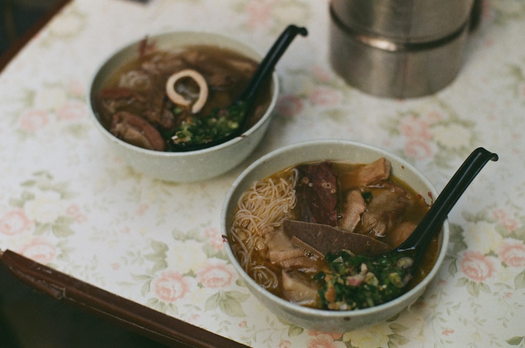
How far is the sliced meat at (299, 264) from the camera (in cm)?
66.0
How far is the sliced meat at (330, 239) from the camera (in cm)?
66.2
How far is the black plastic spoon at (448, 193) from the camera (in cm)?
65.4
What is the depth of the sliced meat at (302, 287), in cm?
64.1
